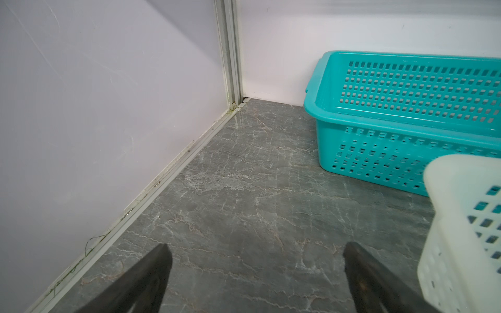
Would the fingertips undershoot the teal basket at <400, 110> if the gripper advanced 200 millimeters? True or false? true
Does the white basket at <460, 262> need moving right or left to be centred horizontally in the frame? left
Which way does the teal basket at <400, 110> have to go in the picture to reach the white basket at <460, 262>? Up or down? down
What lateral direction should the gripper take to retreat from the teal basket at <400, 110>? left
